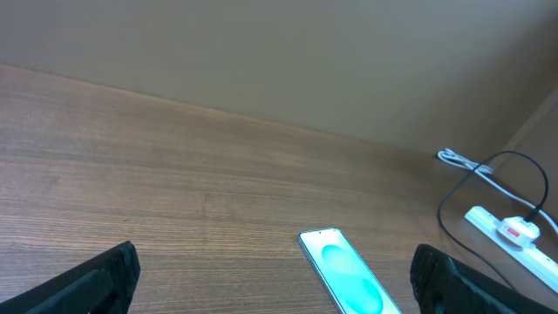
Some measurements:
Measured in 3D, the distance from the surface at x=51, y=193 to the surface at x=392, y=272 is 41.3cm.
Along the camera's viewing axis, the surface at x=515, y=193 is 82.0cm out.
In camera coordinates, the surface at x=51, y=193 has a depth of 29.7cm.
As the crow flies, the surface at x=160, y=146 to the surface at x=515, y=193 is 96.5cm.
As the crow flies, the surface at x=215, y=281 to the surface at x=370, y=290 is 17.3cm.
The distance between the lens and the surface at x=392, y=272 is 37.0cm.
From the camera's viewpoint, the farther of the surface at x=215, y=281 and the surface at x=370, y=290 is the surface at x=370, y=290.
